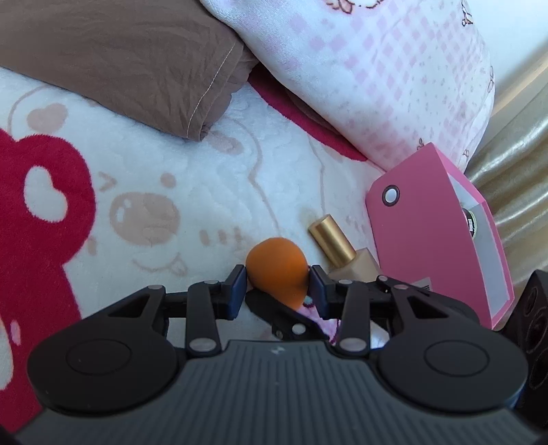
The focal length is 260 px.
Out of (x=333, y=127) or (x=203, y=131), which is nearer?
(x=203, y=131)

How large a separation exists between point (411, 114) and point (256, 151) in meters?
0.234

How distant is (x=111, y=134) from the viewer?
150 mm

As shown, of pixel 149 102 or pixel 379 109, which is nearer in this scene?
pixel 149 102

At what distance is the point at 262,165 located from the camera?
0.221 metres

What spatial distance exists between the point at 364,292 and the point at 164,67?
185 mm

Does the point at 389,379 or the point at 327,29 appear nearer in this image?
the point at 389,379

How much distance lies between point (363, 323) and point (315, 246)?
15.1 cm

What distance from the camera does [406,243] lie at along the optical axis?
9.45 inches

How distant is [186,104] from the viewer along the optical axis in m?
0.164

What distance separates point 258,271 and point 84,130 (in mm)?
155

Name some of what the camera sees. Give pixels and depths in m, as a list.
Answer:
- gold-capped bottle [331, 243]: 0.215 m
- pink box [431, 233]: 0.217 m
- orange teardrop makeup sponge [277, 267]: 0.139 m
- pink checked pillow [377, 75]: 0.229 m
- brown pillow [120, 62]: 0.134 m

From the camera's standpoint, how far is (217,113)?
8.08 inches

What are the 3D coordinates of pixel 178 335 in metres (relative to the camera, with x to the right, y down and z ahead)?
(-0.055, 0.070, 0.124)

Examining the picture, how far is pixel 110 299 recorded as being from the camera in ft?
0.375

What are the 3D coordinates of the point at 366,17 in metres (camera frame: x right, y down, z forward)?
(0.082, -0.174, 0.171)

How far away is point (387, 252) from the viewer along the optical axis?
260 mm

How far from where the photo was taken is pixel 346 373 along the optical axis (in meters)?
0.050
